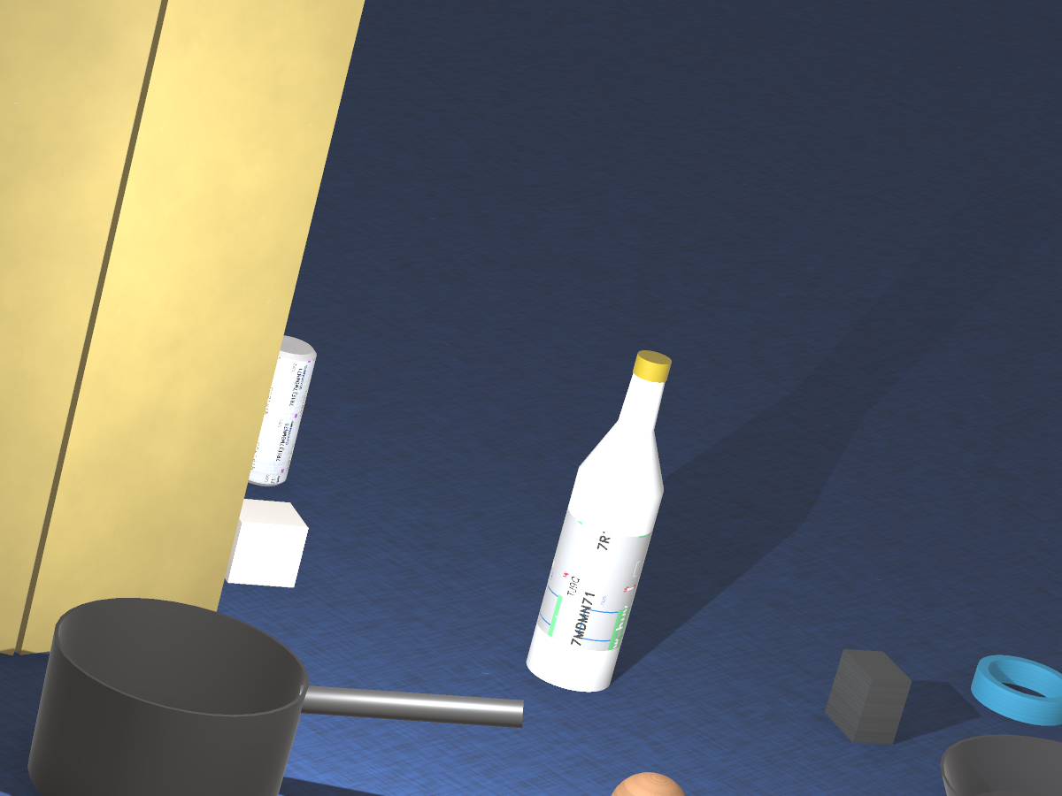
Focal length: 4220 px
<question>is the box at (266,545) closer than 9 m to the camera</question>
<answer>Yes.</answer>
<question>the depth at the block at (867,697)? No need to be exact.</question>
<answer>3.7 m.</answer>
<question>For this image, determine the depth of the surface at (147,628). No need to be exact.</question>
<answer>3.3 m.</answer>
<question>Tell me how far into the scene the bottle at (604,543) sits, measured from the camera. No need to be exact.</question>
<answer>3.6 m.</answer>
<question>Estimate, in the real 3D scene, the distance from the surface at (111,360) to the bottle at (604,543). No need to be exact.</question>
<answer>0.5 m.</answer>
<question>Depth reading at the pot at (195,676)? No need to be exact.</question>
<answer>3.4 m.</answer>
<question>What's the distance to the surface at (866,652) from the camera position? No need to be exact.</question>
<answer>3.7 m.</answer>
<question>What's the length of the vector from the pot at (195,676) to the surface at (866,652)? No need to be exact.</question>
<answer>0.7 m.</answer>
